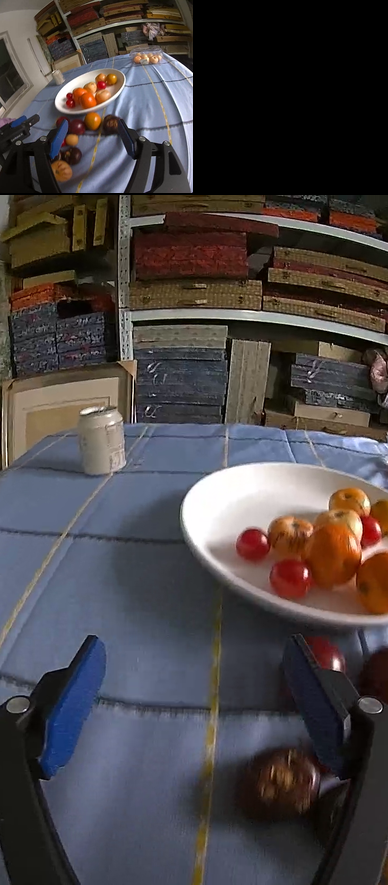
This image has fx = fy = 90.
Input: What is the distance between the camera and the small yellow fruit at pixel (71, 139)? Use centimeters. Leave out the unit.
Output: 17.6
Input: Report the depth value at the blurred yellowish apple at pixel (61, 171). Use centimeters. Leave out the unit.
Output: 11.0
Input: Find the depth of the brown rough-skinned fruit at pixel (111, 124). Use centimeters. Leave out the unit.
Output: 17.7
